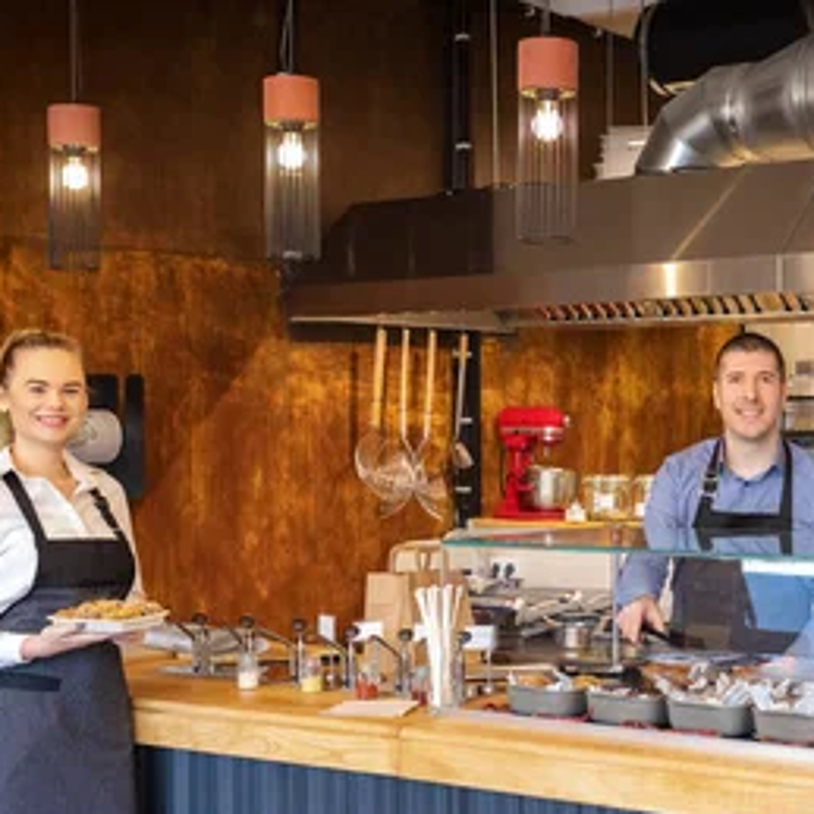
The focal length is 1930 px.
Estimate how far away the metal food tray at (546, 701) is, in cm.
341.2
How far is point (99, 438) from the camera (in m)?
5.055
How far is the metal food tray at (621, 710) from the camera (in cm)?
334.3
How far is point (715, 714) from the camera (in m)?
3.229
